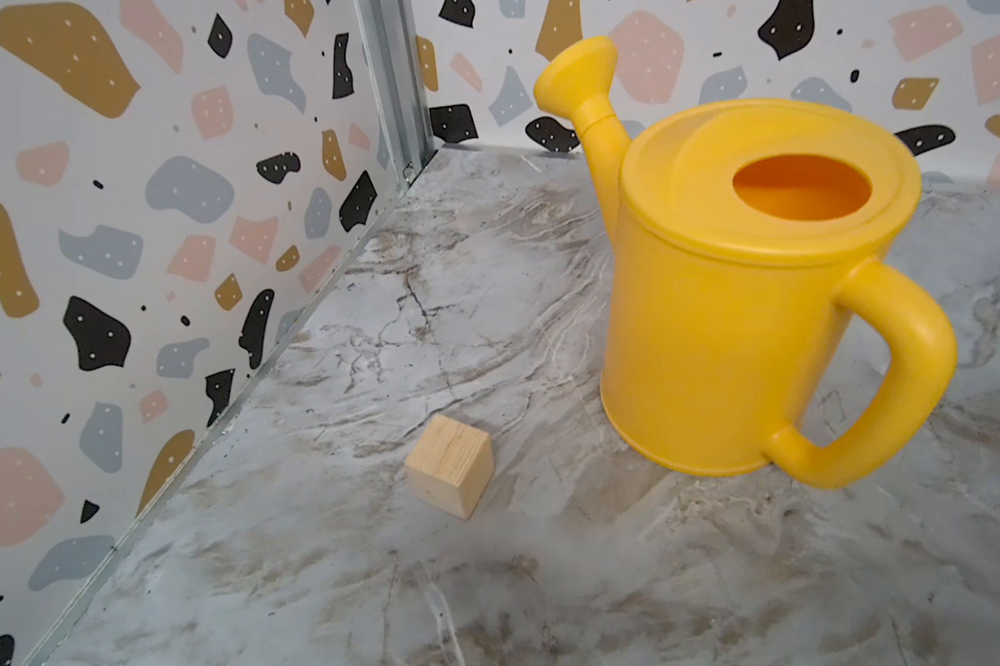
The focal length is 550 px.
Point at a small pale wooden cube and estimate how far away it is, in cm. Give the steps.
Position in the image: (451, 459)
Edge pixels: (430, 504), (469, 426)
Span in pixels = √((469 − 430)² + (504 − 426)²) = 87 px
Actual span ≈ 3.9 cm
Depth = focal length × actual span ÷ span in pixels = 550 × 3.9 ÷ 87 = 24.7 cm
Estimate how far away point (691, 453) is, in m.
0.25
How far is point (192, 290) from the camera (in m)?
0.35
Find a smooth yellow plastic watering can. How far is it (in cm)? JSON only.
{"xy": [729, 179], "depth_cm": 19.1}
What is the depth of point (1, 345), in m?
0.26
